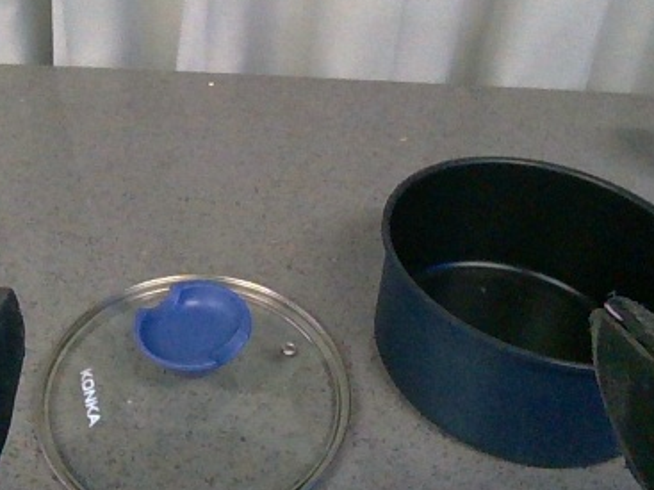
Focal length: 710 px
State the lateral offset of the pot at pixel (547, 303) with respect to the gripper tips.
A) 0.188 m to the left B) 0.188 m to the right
B)
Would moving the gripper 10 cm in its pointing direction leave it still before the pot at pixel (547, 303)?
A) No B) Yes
B)
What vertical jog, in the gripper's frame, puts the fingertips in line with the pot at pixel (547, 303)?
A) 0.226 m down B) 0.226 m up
A)
